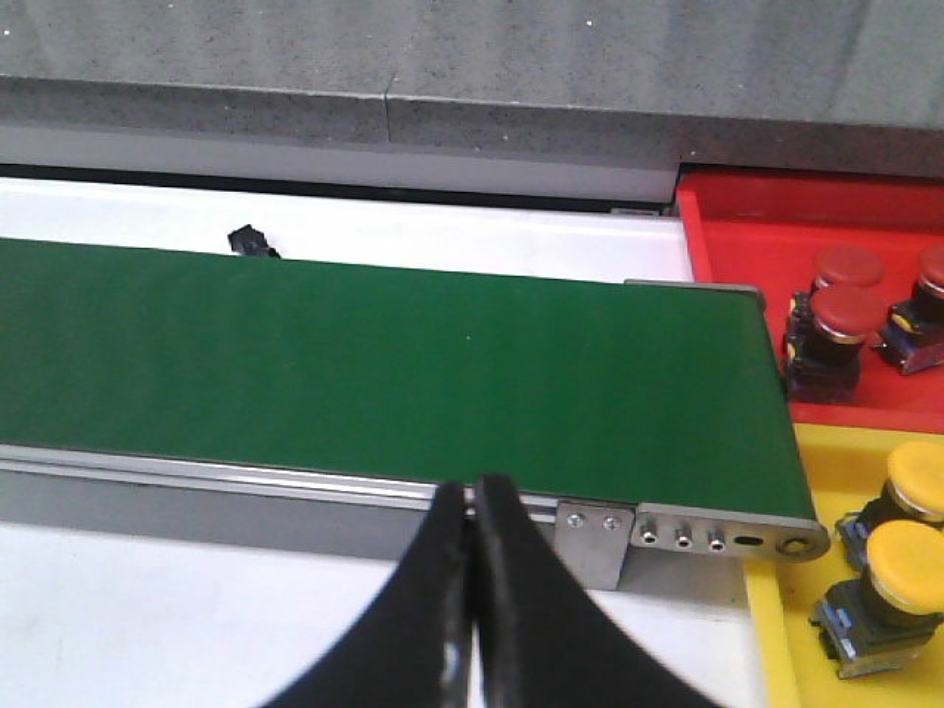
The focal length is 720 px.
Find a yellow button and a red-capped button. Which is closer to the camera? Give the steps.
Yellow button: at (906, 549), depth: about 28.8 cm
Red-capped button: at (847, 264), depth: about 42.1 cm
Compare the depths: 28.8 < 42.1
Closer: yellow button
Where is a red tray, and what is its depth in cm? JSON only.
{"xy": [755, 224], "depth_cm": 57.3}
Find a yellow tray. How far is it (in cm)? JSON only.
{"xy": [844, 457], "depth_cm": 38.9}
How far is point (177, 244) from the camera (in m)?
0.564
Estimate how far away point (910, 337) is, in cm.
44.6
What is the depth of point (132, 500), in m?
0.354
